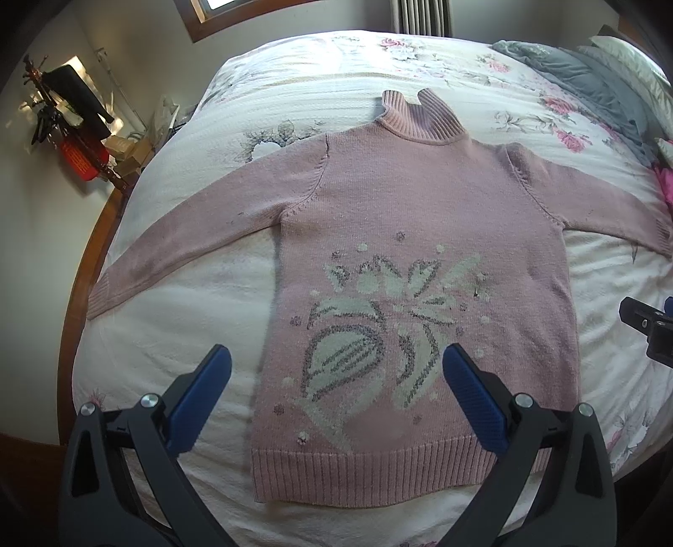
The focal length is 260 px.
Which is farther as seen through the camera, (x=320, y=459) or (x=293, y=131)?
(x=293, y=131)

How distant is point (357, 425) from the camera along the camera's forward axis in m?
0.236

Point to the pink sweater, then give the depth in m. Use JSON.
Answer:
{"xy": [421, 236], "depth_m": 0.323}

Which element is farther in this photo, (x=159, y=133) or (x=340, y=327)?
(x=159, y=133)

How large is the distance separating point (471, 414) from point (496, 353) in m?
0.236

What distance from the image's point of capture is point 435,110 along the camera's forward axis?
390mm

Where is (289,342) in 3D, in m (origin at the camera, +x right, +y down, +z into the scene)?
(-0.053, 0.072, 0.272)

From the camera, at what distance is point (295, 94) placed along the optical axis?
485 mm

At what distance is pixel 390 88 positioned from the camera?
1.550ft

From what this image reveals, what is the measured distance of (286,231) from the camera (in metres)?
0.336

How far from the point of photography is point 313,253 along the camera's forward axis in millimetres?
322

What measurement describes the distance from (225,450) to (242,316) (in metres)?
0.169

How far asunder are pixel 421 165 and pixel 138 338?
521 millimetres

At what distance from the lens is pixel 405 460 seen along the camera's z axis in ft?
0.721

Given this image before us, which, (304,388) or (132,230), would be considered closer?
(304,388)

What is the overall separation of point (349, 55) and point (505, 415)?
94.3cm

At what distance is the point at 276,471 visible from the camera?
8.64 inches

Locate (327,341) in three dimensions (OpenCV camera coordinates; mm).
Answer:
(-12, 70, 272)
